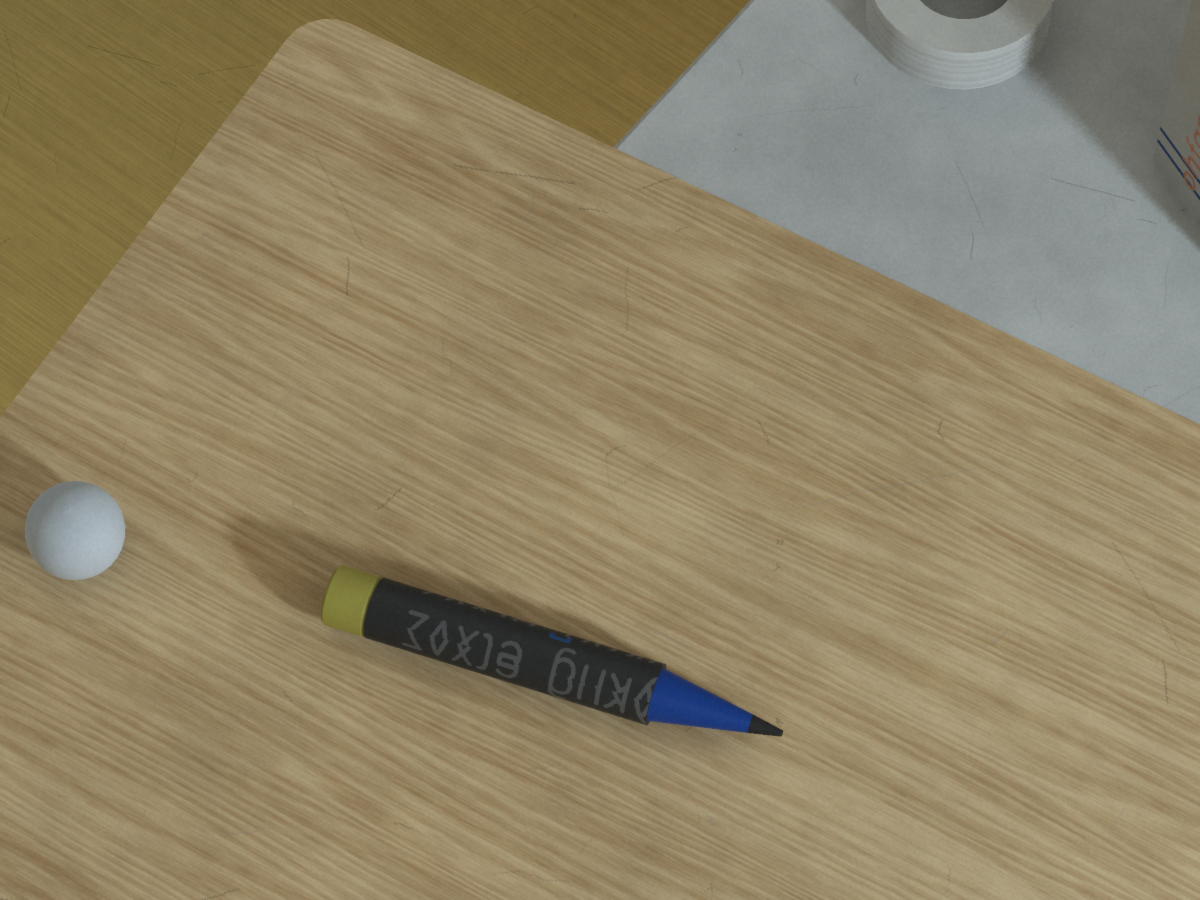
Nearer to camera: point x=570, y=643, or point x=569, y=39?

point x=570, y=643

From the camera, how far is the ball seen at x=75, y=530? Answer in cm. Roughly is fine. Leave out the unit.

89

I'd like the distance from the camera to the marker seen at x=525, y=654. Answer in cm. Roughly is fine. Leave out the unit.

88

What's the 3D distance the marker seen at x=525, y=654 to the ball seen at x=75, y=530? Answer in cm. Roughly is fine. Leave out the unit.

13

